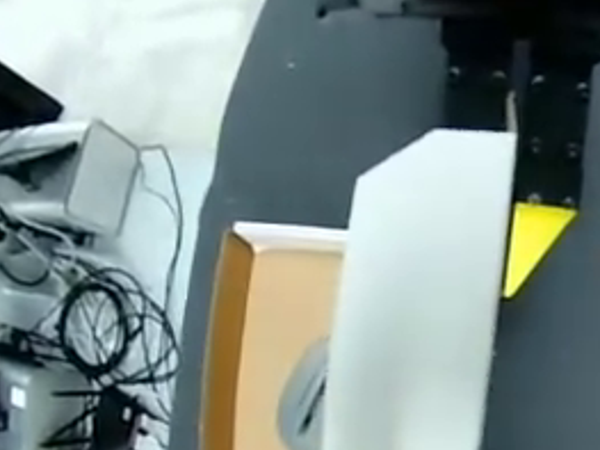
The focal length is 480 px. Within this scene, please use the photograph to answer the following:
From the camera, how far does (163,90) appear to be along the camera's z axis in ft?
4.419

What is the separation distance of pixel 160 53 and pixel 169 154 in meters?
0.442

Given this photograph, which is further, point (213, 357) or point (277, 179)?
point (277, 179)

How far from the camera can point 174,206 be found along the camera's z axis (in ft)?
3.681

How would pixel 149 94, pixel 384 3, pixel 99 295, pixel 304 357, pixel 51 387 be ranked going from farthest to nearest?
pixel 149 94, pixel 99 295, pixel 51 387, pixel 304 357, pixel 384 3

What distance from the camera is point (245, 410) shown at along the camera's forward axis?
277mm

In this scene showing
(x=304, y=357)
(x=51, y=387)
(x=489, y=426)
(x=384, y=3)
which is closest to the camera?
(x=384, y=3)

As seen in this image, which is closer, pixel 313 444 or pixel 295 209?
pixel 313 444

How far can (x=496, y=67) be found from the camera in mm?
142

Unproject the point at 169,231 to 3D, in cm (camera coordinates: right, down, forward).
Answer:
(-30.9, 0.4, 110.7)

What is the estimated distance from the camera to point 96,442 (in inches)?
40.50

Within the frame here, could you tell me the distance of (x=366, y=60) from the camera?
322 mm

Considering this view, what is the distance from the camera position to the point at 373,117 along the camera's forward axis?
30.7 centimetres

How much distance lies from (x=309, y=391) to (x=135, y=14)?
1.638 meters

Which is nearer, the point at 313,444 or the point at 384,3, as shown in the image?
the point at 384,3

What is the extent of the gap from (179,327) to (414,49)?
2.851 ft

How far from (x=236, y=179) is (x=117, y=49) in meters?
1.440

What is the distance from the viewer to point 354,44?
0.328m

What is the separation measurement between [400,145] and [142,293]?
2.985 ft

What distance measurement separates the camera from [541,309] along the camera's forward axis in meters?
0.246

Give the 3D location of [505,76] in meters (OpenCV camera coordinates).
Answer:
(0.062, -0.051, 0.141)

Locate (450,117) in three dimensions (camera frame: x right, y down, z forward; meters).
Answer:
(0.047, -0.036, 0.150)

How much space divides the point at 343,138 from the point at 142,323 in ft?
2.913
